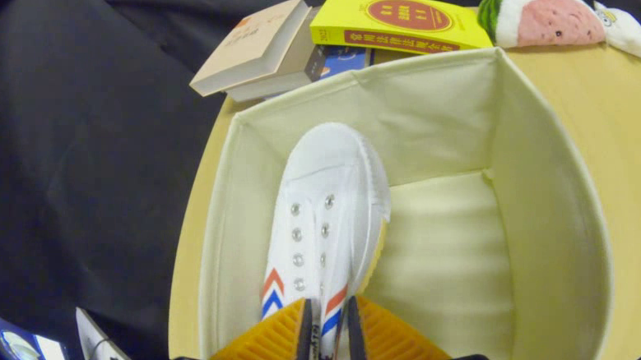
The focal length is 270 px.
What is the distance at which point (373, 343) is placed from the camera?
0.087 metres

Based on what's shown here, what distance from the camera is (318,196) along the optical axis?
0.158 meters

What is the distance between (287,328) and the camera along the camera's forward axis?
0.342ft

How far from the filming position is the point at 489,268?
0.199 metres

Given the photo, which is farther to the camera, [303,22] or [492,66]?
[303,22]

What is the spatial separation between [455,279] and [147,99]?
83.5 centimetres

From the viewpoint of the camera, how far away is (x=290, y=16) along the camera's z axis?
36.4 cm

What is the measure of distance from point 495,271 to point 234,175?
0.244 metres

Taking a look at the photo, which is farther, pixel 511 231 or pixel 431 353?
pixel 511 231

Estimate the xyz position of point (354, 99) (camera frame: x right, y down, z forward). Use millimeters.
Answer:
(22, -61, 167)

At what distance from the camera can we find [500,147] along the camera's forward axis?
17.9cm

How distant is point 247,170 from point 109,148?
63.2 centimetres

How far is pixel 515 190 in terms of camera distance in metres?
0.166

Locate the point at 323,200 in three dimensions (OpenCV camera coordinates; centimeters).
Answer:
(0.2, 1.4, 15.4)

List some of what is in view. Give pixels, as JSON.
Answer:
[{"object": "small white toy", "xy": [626, 30]}, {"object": "watermelon slice", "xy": [539, 16]}]

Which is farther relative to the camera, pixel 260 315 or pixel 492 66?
pixel 260 315

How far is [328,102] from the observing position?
0.169 m

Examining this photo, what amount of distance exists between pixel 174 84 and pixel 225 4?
318 millimetres
